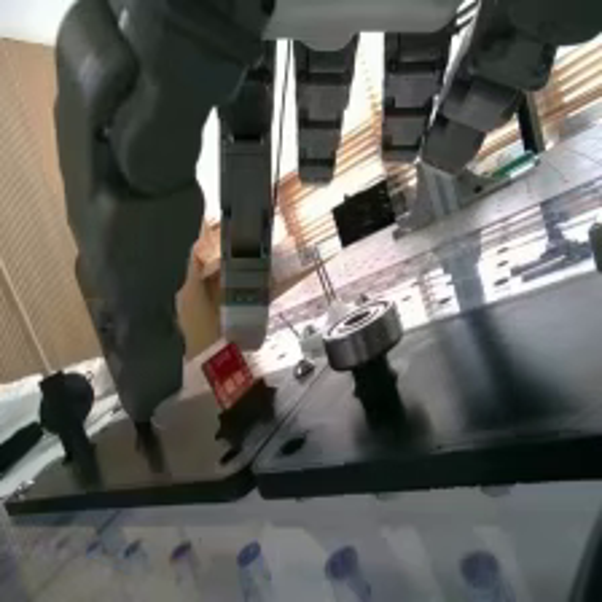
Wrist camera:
Find the depth of the small red board seen at (227, 374). Report lengths in millimeters. Number only.

145

Find the depth of the surface at (302, 321). Report lengths in millimeters. Number only.

302

Find the depth of the surface at (358, 202). Report lengths in millimeters. Number only.

2559

Find the depth of the surface at (511, 227). Report lengths in millimeters. Number only.

239

Find the depth of the surface at (84, 541). Report lengths in millimeters. Number only.

136

